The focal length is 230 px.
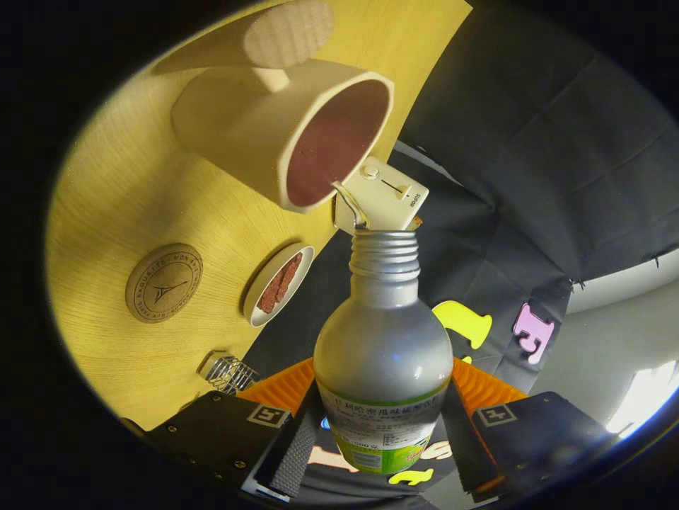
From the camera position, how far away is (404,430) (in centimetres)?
7.5

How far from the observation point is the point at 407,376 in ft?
0.242

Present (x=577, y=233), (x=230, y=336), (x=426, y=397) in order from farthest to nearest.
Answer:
1. (x=577, y=233)
2. (x=230, y=336)
3. (x=426, y=397)

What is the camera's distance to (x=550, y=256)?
840mm

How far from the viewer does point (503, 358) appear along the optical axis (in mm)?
700

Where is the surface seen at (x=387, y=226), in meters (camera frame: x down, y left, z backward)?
(-0.061, -0.088, -0.418)

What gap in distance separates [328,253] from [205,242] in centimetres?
57.4

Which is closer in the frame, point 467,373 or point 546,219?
point 467,373

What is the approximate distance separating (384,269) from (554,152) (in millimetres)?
974

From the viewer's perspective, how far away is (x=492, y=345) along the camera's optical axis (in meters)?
0.708

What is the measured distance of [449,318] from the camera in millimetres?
710

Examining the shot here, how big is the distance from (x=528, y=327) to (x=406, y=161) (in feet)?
3.410

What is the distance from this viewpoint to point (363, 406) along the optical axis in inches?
2.96

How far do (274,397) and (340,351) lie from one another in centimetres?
4.4

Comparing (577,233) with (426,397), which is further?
(577,233)

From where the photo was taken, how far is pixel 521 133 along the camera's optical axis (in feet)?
1.747

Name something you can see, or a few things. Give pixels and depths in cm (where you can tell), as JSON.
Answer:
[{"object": "small dish", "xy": [276, 282]}, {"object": "cream ceramic cup", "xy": [288, 134]}, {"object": "grey plastic bottle", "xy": [381, 355], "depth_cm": 7.7}, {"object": "yellow wooden table", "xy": [125, 212]}, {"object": "coaster", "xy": [163, 282]}]

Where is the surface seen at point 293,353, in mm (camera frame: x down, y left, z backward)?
(328, 146, -625)
